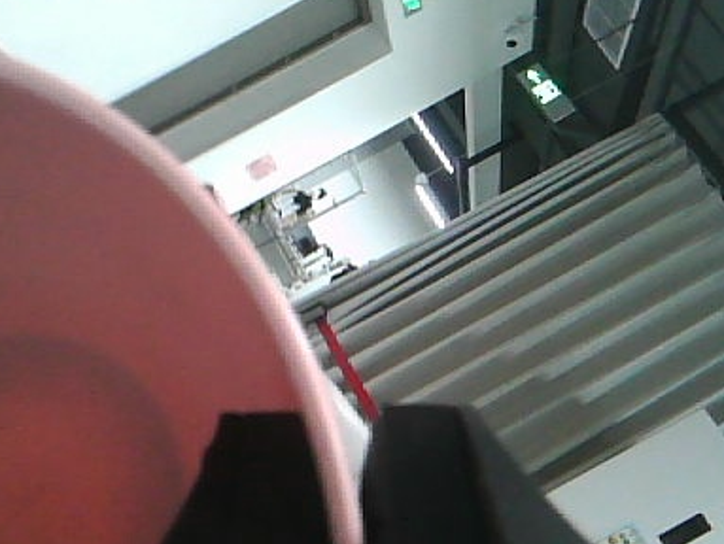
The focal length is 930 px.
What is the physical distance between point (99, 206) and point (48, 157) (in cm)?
1.0

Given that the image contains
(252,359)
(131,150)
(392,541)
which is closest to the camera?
(392,541)

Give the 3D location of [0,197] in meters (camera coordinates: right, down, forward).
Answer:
(-0.053, -0.011, 0.136)

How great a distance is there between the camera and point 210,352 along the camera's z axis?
0.141 meters

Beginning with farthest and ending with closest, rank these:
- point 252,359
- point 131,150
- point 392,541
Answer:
point 252,359 → point 131,150 → point 392,541

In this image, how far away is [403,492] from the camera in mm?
95

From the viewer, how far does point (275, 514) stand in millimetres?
90

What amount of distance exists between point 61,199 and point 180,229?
0.020 m

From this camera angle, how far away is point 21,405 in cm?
15.5

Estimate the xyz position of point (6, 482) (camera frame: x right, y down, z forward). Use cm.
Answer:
(-5.9, 3.5, 15.5)

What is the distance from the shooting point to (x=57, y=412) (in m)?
0.155

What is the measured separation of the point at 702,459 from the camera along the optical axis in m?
2.987

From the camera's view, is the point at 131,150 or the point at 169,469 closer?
the point at 131,150

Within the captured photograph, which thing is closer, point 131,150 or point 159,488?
point 131,150

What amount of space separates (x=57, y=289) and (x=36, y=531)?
0.133ft

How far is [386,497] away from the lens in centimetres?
9.3

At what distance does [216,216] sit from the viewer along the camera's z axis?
106 mm

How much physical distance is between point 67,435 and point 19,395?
10mm

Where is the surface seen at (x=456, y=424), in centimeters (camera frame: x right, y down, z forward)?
(1.1, 1.7, 10.8)

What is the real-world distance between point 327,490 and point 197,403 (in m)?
0.061

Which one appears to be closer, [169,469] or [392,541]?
[392,541]

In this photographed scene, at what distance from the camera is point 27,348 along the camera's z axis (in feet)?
0.503

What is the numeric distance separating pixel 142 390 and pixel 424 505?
74 millimetres
